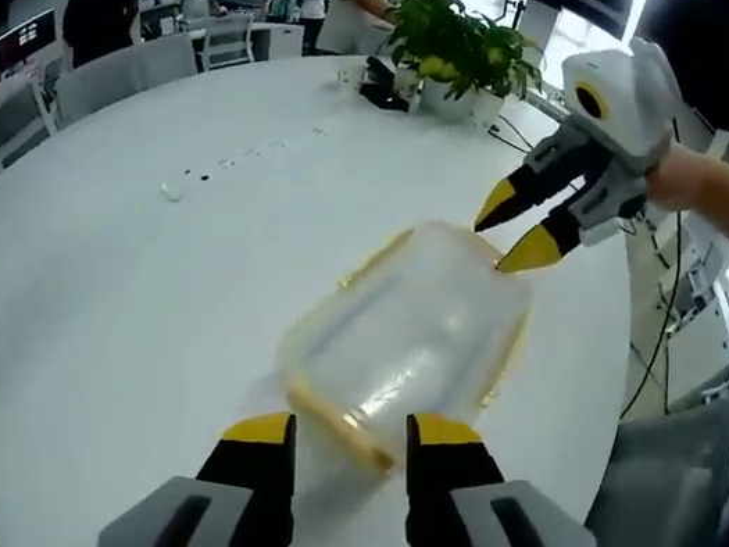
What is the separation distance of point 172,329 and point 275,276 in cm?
10.1

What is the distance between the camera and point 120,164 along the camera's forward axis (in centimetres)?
31.0

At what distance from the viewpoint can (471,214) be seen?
0.375m

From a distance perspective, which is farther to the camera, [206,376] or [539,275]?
[539,275]

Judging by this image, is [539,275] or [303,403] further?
[539,275]

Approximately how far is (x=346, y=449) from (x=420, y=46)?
707 mm

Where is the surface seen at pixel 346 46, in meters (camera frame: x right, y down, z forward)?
(-0.080, -1.197, 1.206)

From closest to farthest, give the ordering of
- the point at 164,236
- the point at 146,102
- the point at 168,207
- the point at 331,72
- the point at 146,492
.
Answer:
the point at 146,492, the point at 164,236, the point at 168,207, the point at 146,102, the point at 331,72

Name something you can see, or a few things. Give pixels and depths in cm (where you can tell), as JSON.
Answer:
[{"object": "white round worktop", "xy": [121, 297], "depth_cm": 19.8}, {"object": "clear plastic food container", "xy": [407, 339]}, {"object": "potted green plant", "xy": [460, 46], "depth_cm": 45.3}, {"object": "yellow latch", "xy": [338, 426]}]

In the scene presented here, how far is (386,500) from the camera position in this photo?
0.511 ft

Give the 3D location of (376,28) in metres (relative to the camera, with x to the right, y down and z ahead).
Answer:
(0.078, -1.225, 1.087)

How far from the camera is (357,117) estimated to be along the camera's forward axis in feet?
1.662

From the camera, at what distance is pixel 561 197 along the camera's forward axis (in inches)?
20.29

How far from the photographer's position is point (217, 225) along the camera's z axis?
0.272 meters

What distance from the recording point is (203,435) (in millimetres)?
156

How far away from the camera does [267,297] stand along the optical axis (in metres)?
0.235

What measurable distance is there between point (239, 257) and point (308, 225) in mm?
80

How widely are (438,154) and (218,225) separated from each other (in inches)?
14.76
